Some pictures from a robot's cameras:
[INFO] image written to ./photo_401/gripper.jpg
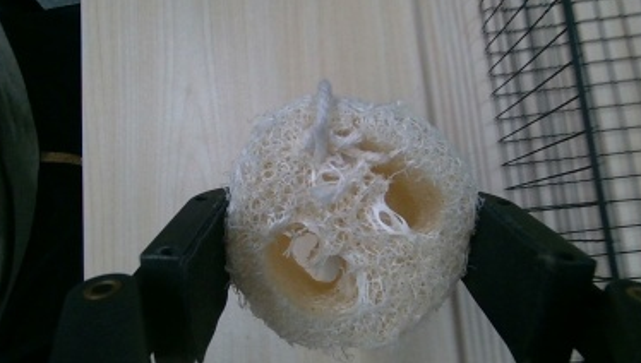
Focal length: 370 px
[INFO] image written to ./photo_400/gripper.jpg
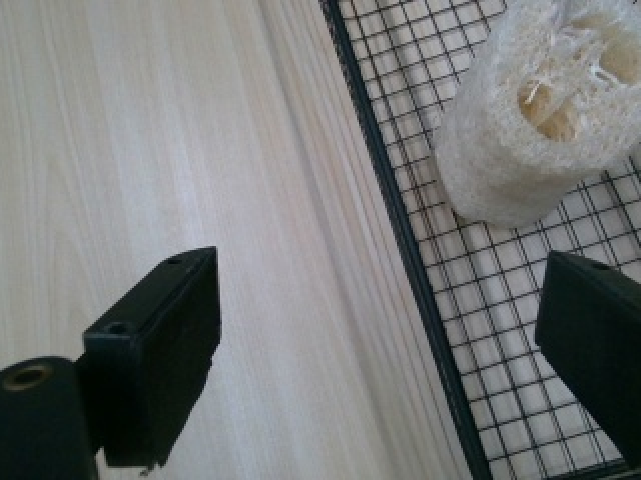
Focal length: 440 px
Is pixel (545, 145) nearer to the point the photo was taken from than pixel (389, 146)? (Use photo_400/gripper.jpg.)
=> yes
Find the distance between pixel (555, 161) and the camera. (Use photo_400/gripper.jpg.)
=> around 5.3 inches
